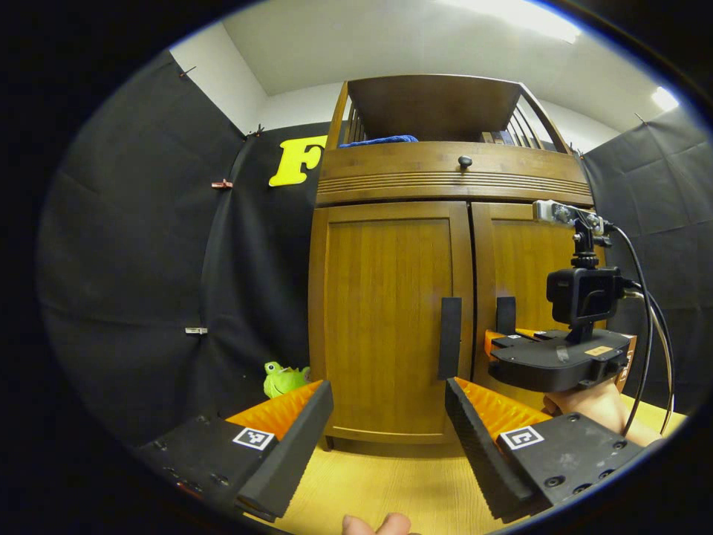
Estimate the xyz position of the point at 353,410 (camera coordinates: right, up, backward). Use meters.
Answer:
(-0.016, -0.310, -0.381)

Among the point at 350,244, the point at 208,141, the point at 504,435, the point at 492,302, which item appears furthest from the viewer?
the point at 208,141

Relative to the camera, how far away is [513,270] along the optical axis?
331 mm

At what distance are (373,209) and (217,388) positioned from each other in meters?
1.058

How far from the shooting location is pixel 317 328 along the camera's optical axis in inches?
16.00

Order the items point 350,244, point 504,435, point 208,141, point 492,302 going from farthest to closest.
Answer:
point 208,141, point 350,244, point 492,302, point 504,435

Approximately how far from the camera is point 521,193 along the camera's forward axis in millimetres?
338

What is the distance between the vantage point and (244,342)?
0.888 meters

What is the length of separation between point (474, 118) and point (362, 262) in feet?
2.503

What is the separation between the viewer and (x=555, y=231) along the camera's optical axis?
0.312 meters

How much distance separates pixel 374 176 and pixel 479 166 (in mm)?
205

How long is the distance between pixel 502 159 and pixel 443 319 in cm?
37.2

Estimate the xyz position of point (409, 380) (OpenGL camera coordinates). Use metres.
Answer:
(0.086, -0.221, -0.360)

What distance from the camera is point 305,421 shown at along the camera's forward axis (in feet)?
0.302

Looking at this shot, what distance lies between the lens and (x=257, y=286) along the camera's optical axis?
91.8 centimetres

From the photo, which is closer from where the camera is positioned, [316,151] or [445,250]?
[445,250]

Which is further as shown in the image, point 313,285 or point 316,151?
point 316,151

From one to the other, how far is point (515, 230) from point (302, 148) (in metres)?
1.029

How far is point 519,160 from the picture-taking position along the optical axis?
348 millimetres

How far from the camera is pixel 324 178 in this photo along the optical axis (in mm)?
454

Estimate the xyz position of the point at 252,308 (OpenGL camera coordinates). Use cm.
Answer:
(-43.9, -19.0, -91.1)

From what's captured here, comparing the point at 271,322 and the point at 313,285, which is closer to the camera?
the point at 313,285

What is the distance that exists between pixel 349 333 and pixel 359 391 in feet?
0.429
